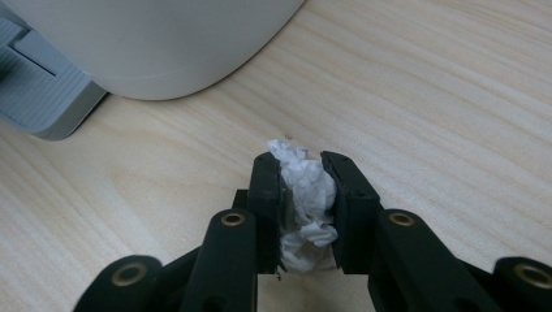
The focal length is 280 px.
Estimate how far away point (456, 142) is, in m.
0.12
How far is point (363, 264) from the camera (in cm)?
7.6
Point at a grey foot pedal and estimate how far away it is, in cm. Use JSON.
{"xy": [51, 94], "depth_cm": 12.3}
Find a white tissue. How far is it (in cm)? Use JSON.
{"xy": [309, 233], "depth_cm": 7.8}
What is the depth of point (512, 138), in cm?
12.1
